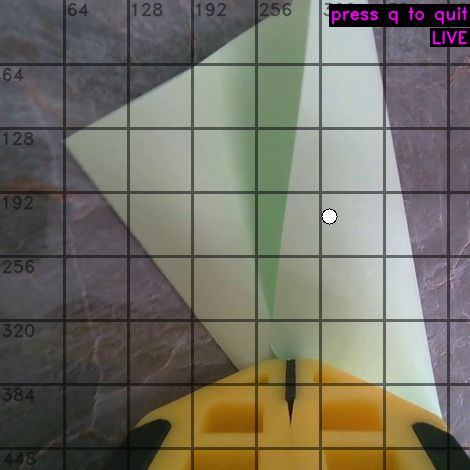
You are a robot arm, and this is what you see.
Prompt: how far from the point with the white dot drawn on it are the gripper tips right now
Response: ~42 mm

